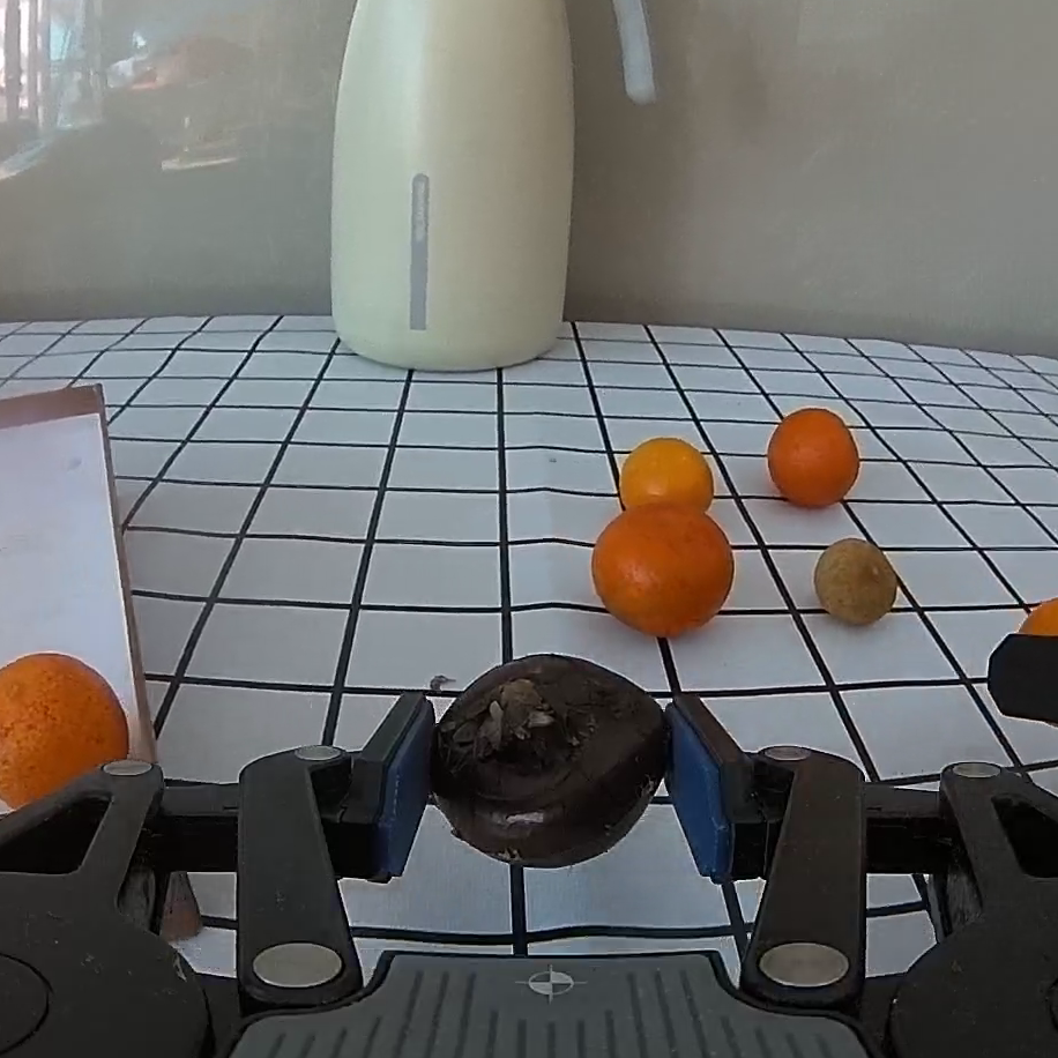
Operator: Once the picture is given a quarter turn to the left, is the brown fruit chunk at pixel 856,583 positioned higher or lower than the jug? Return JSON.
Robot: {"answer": "higher"}
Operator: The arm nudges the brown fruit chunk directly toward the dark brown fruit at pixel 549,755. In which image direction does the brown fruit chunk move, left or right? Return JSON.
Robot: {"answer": "left"}
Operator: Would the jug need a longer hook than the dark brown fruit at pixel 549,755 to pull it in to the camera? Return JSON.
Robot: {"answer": "yes"}
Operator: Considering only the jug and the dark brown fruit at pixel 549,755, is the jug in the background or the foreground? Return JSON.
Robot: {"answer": "the background"}
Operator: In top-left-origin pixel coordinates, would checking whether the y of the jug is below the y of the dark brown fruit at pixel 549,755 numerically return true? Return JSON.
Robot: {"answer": "yes"}
